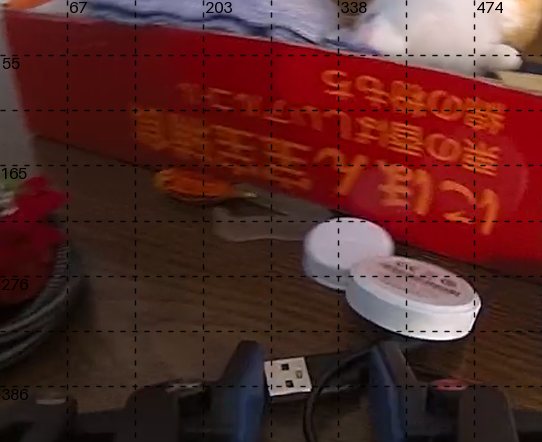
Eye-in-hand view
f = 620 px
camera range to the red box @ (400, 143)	19.7 cm
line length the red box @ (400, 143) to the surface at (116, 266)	11.0 cm
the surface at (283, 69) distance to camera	20.4 cm
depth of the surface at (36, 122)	30.3 cm
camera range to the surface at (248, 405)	10.3 cm
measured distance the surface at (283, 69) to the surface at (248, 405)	13.0 cm
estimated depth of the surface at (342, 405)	16.5 cm
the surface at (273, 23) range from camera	21.5 cm
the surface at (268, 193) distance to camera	24.0 cm
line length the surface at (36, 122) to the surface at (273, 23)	15.1 cm
